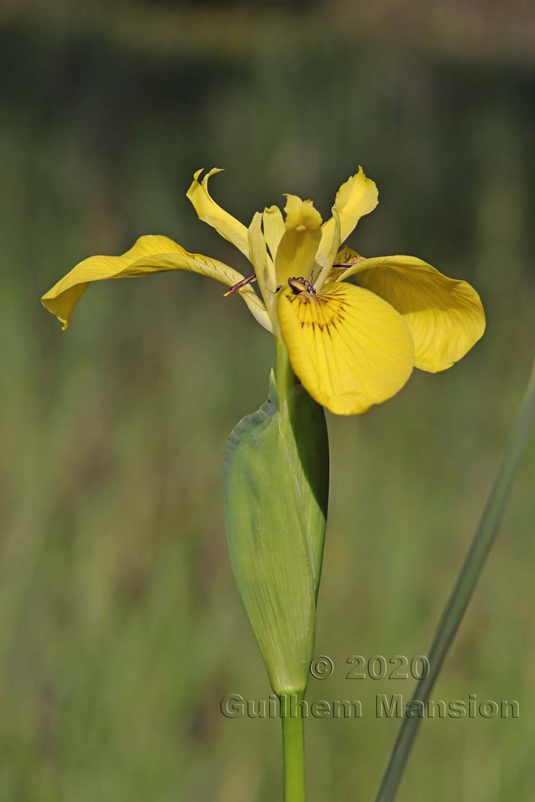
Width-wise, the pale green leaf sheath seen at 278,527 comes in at 0.019 m.
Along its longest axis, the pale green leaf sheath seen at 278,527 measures 0.061 m.
